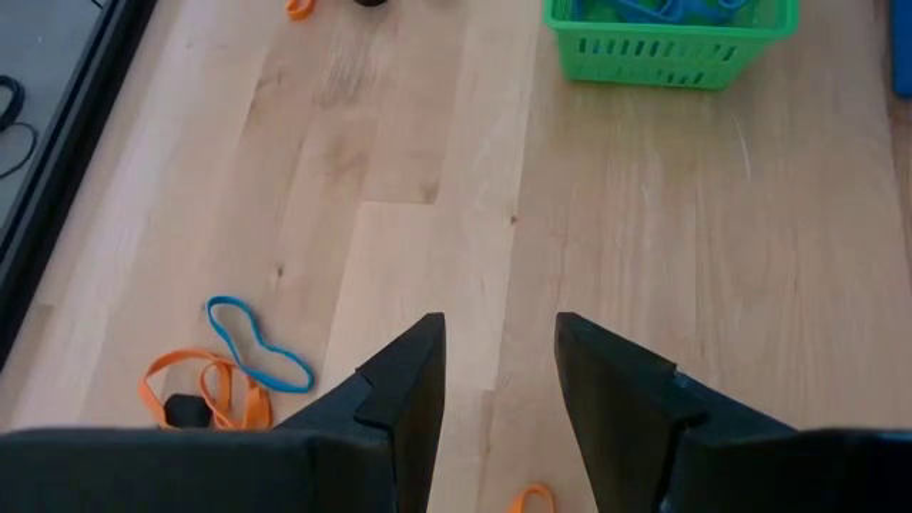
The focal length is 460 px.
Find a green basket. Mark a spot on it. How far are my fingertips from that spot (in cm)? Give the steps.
Where the fingertips would meet: at (502, 342), depth ~ 11.0 cm
Green basket: at (673, 56), depth ~ 23.1 cm
Ahead = object depth - fingertip depth = 23.1 - 11.0 = 12.1 cm
Right of the fingertips ~ 9.8 cm
Down from the fingertips ~ -12.2 cm
Straight-line distance = sqrt(ahead**2 + right**2 + down**2) = sqrt(12.1**2 + 9.8**2 + (-12.2)**2) = 19.8 cm
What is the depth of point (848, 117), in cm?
24.3
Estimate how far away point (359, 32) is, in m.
0.32
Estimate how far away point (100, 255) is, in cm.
29.7
